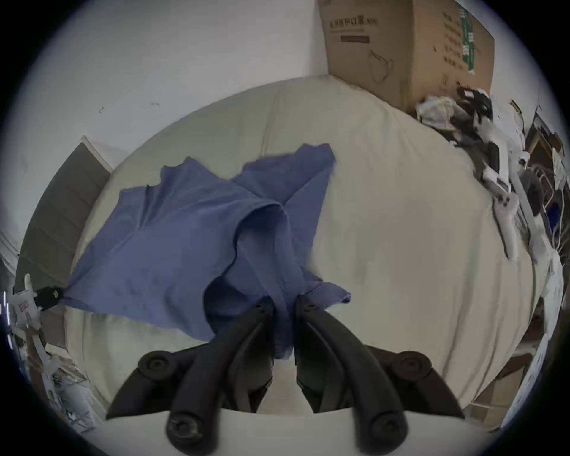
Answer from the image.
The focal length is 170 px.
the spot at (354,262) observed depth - 16.3 centimeters
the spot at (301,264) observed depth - 17.3 centimeters
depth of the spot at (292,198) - 20.9 centimeters
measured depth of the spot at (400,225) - 17.2 centimeters
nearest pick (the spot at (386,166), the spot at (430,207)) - the spot at (430,207)
